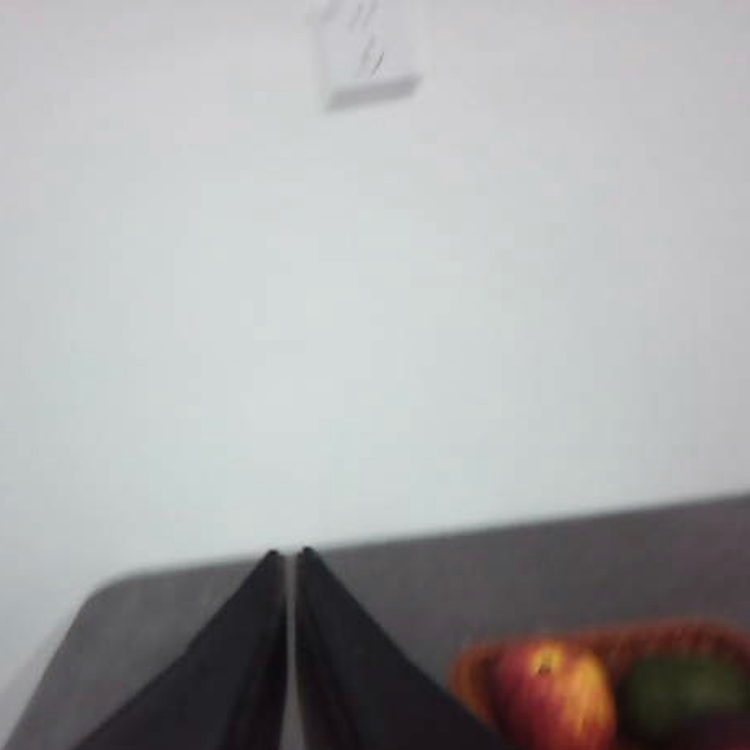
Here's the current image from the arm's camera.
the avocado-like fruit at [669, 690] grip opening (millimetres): 39
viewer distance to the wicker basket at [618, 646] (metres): 0.495
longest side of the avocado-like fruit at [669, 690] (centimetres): 7.4
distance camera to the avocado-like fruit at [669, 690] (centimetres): 44.6
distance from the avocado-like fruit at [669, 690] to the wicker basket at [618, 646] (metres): 0.050
